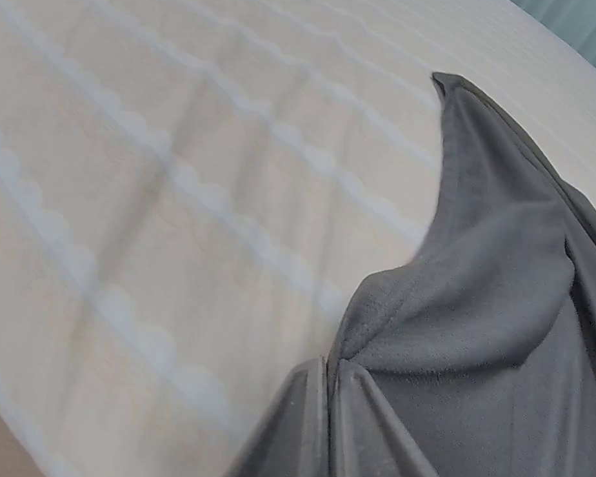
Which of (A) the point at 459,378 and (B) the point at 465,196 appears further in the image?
(B) the point at 465,196

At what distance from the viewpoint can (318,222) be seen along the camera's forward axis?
0.20 m

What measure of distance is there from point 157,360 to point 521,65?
66.1 cm

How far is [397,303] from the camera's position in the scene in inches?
6.05

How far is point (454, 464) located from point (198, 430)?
0.373 ft

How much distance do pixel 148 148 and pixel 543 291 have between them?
0.870 feet

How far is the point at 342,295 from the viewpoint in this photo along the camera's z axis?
0.589 ft

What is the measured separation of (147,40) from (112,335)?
23.3 centimetres

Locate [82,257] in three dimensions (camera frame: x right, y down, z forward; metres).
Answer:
(-0.107, 0.012, 0.153)

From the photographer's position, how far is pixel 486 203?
0.753 feet

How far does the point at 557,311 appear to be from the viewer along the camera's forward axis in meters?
0.19

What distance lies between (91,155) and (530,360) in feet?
0.96

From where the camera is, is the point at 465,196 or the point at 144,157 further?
the point at 465,196

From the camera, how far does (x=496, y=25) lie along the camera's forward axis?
56.6 cm

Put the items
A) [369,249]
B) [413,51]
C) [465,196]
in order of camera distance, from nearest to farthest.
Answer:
1. [369,249]
2. [465,196]
3. [413,51]

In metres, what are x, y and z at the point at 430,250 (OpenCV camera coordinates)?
(0.086, 0.009, 0.208)

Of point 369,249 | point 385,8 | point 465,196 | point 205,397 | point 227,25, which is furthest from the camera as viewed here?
point 385,8

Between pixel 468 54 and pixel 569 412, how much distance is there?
459 mm

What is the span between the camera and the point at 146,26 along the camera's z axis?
0.25 meters

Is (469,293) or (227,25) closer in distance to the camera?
(469,293)

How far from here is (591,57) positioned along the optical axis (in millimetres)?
973

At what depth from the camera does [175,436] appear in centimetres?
13.0

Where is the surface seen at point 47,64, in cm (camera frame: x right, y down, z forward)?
(-19.4, -12.4, 20.0)
